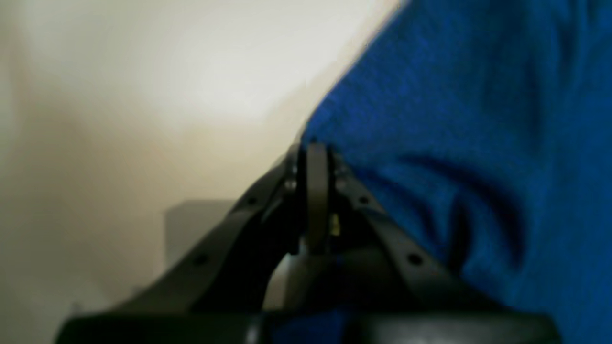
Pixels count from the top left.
the spot at pixel column 439, row 15 depth from viewpoint ... 117 mm.
the spot at pixel column 92, row 251 camera depth ... 123 mm.
dist the spot at pixel column 439, row 15 to the spot at pixel column 92, row 251 ... 196 mm.
lens-to-spot at pixel column 473, row 52 distance ... 121 mm.
the spot at pixel column 453, row 46 z distance from camera ... 120 mm.
the spot at pixel column 230, row 107 range from camera ... 118 mm.
d(the spot at pixel column 453, row 46, the spot at pixel column 328, row 82) ... 62 mm.
